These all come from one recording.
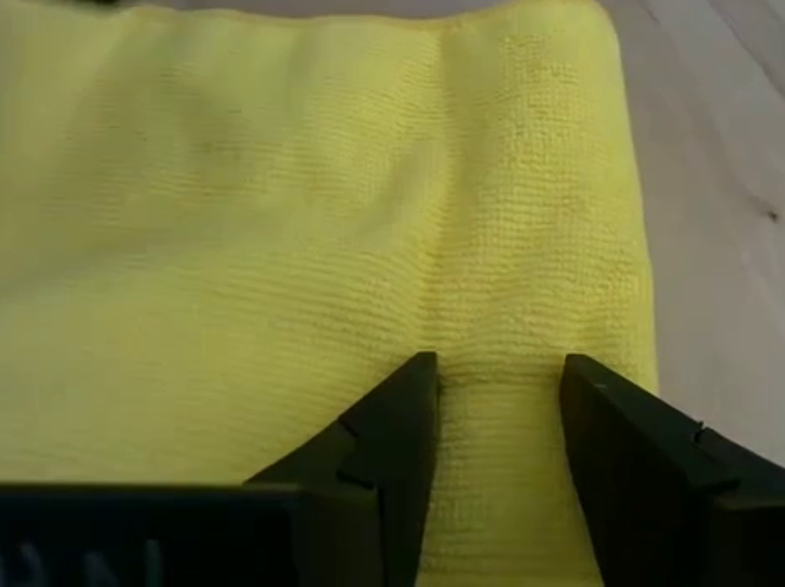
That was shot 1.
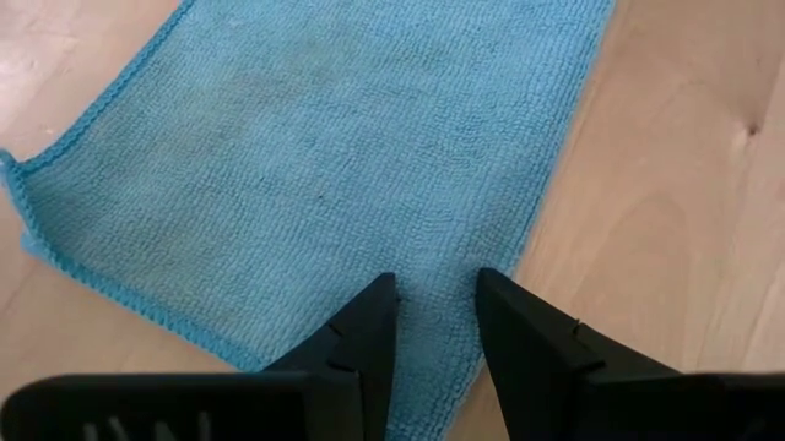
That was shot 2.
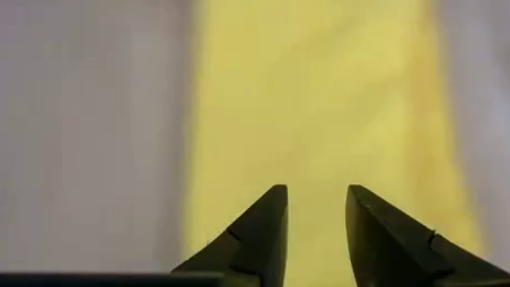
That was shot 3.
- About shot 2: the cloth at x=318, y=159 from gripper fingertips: 5 cm
